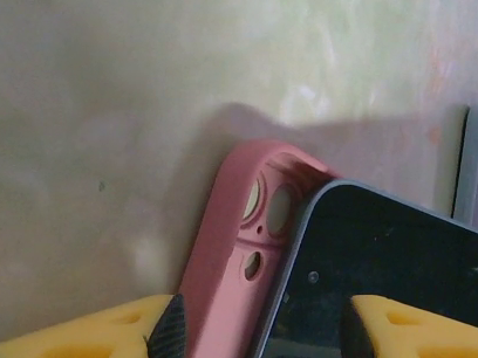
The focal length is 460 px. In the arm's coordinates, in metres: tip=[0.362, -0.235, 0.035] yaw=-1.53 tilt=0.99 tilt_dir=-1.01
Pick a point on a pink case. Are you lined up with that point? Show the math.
Pink case: pixel (224, 297)
Going straight down, the gripper lands at: (221, 275)
Gap right in the image ~ 0.003 m
Gap up in the image ~ -0.006 m
Image right, in the arm's axes = (cos(yaw), sin(yaw)) = (cos(-1.53), sin(-1.53)) = (0.041, -0.999)
Image up, in the arm's axes = (-sin(yaw), cos(yaw)) = (0.999, 0.041)
Move = gap right * image right + gap up * image up = 0.003 * (0.041, -0.999) + (-0.006) * (0.999, 0.041) = (-0.006, -0.003) m
Goal = tip + move = (0.362, -0.235) + (-0.006, -0.003) = (0.356, -0.238) m
Distance to move = sqrt((-0.006)**2 + (-0.003)**2) = 0.007 m
Lined up (within 0.02 m)? 0.007 < 0.02, so yes
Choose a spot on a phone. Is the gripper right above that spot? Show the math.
Phone: pixel (364, 241)
Going straight down, the gripper lands at: (221, 275)
Gap right in the image ~ 0.044 m
Gap up in the image ~ 0.000 m
Image right, in the arm's axes = (cos(yaw), sin(yaw)) = (cos(-1.53), sin(-1.53)) = (0.041, -0.999)
Image up, in the arm's axes = (-sin(yaw), cos(yaw)) = (0.999, 0.041)
Move = gap right * image right + gap up * image up = 0.044 * (0.041, -0.999) + 0.000 * (0.999, 0.041) = (0.002, -0.044) m
Goal = tip + move = (0.362, -0.235) + (0.002, -0.044) = (0.364, -0.279) m
Distance to move = sqrt(0.002**2 + (-0.044)**2) = 0.044 m
Lined up (within 0.02 m)? 0.044 >= 0.02, so no
